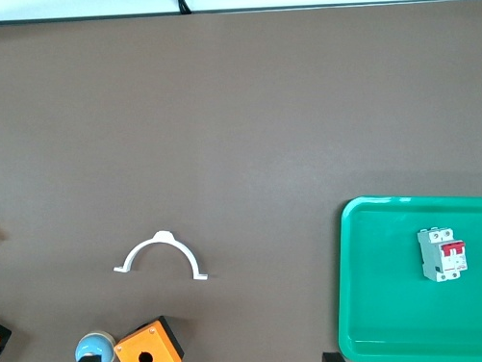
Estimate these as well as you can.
**As seen in the frame, should the orange box at pixel [150, 353] be carried up or down to reach the breaker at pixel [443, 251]?**
up

**Is the breaker too broad to fit between fingers with a 1 inch opening?**
yep

**If the green tray at pixel [400, 317] were picked up and set down at the orange box at pixel [150, 353], which way would it have moved across the image: left or right?**
left

**Against the green tray at pixel [400, 317], is the breaker down or up in the picture?**
up

**Compared with the breaker, is the orange box at pixel [150, 353] further right or left in the photo?**
left

